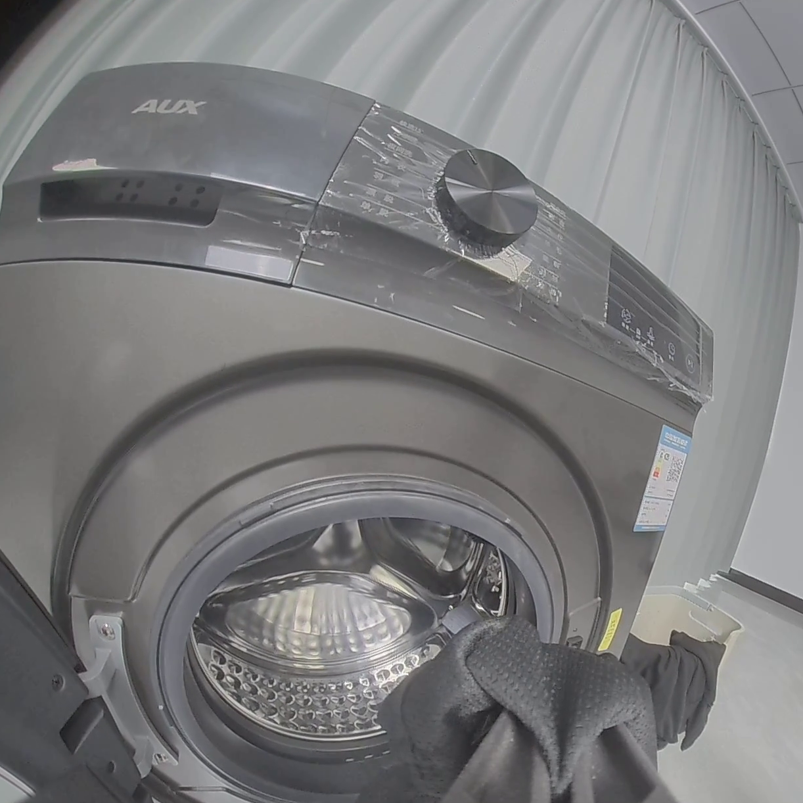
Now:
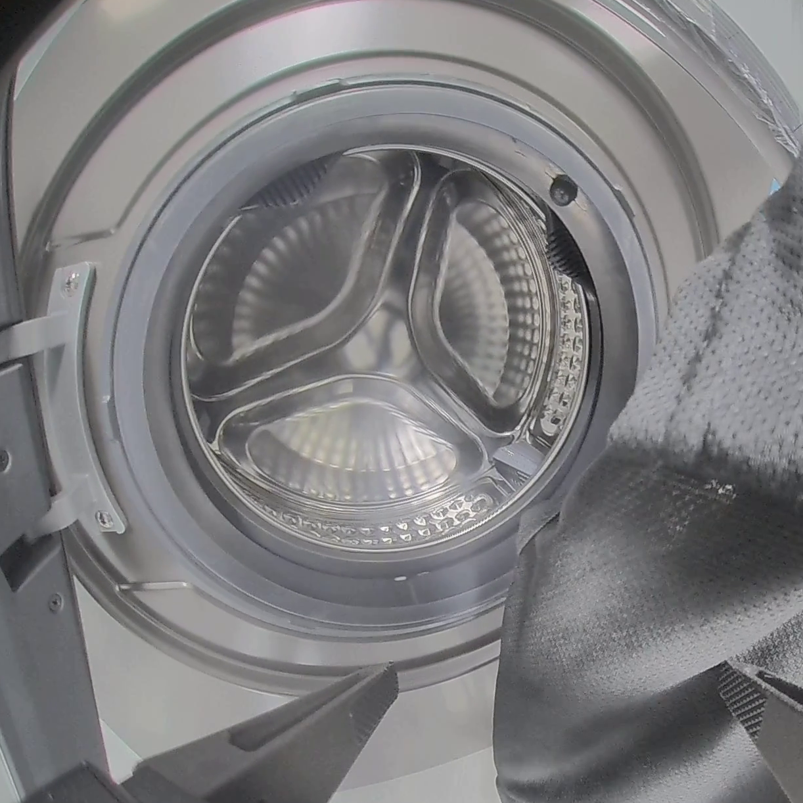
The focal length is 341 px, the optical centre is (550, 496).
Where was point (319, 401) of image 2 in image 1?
[289, 586]
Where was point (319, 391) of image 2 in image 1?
[288, 580]
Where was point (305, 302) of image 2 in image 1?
hidden
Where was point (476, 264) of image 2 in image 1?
hidden
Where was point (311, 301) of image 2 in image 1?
hidden
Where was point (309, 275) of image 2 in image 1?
hidden
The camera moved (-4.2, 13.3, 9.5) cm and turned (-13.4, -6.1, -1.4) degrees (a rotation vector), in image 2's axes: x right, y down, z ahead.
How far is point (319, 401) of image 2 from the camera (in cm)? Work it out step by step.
Same point in image 1: (289, 586)
Lens distortion: too large to triangulate
Depth ≈ 37.1 cm
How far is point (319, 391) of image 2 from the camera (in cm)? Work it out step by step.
Same point in image 1: (288, 580)
Lens distortion: too large to triangulate
Depth ≈ 36.4 cm
